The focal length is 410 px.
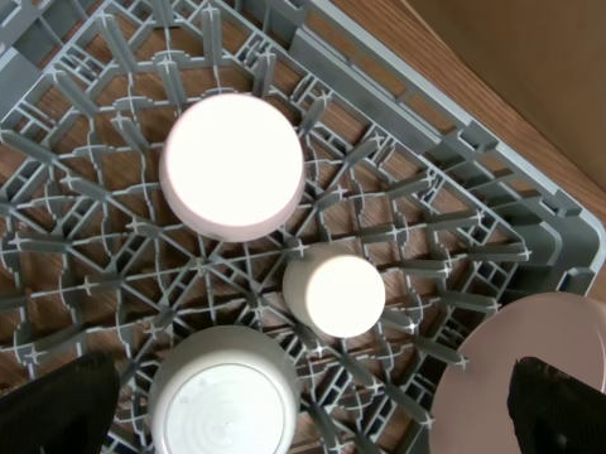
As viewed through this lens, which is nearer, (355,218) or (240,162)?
(240,162)

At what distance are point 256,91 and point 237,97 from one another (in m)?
0.07

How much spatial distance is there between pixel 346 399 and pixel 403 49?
0.36 metres

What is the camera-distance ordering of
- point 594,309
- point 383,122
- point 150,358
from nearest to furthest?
point 594,309 → point 150,358 → point 383,122

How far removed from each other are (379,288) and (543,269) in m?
0.21

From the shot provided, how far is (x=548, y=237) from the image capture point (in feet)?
1.27

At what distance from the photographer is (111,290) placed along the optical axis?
34.9cm

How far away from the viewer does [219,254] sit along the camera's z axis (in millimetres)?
369

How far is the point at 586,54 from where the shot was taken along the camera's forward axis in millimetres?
341

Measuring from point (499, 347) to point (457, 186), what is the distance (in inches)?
6.35

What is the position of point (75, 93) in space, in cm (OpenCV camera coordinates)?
(-18.2, -10.6, 33.1)

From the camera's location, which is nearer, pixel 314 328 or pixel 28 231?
pixel 314 328

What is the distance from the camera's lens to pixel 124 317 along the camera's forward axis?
1.156 ft

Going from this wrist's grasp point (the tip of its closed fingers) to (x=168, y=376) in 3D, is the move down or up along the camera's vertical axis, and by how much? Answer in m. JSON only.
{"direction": "down", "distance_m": 0.070}

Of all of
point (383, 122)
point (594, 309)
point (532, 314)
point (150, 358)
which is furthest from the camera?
point (383, 122)

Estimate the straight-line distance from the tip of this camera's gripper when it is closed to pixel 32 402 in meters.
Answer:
0.05

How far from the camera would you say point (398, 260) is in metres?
0.41

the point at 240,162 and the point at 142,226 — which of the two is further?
the point at 142,226

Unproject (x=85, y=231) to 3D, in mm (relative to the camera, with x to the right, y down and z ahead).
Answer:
(-185, 4, 353)

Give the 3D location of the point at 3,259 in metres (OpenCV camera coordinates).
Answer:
(-0.241, 0.026, 0.335)

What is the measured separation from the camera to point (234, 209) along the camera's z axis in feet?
0.98

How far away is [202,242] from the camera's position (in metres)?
0.36

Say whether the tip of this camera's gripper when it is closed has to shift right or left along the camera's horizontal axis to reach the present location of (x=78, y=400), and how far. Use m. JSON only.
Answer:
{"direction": "left", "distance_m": 0.046}

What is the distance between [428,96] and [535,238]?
0.631ft

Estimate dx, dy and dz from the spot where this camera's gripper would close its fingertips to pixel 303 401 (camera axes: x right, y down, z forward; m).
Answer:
(-0.001, 0.125, 0.276)

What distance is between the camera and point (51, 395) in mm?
73

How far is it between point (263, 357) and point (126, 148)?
213mm
